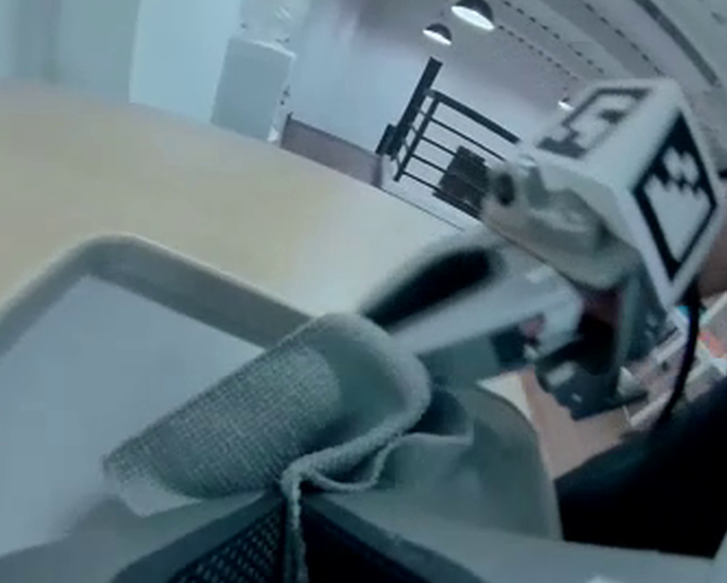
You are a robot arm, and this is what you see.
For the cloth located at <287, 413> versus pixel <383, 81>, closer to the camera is the cloth located at <287, 413>.
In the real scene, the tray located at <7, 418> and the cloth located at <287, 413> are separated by 10.5cm, point to point.
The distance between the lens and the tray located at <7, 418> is 6.8cm.
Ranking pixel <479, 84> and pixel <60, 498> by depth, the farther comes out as pixel <479, 84>.
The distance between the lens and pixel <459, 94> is 436.0cm.
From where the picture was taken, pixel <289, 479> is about 9.8cm away.
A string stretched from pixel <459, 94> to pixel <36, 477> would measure 532.6cm.
